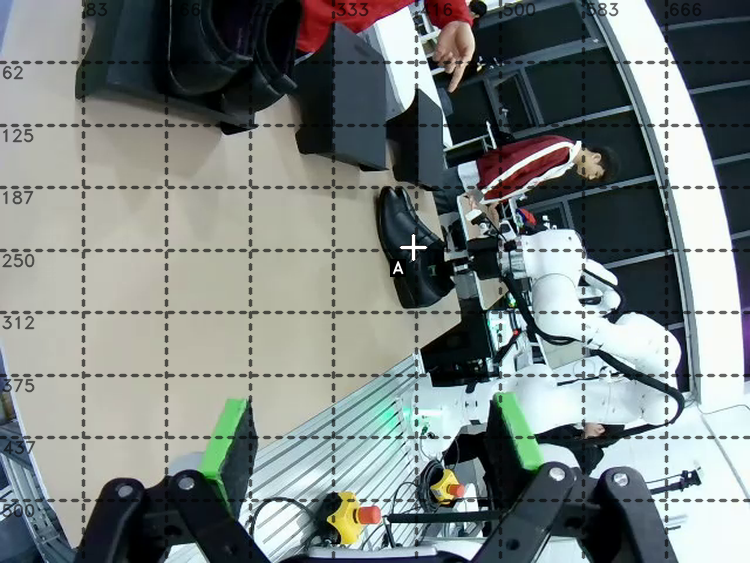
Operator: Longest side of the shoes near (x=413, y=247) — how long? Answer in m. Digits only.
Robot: 0.267
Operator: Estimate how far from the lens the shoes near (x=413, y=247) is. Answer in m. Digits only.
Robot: 0.881
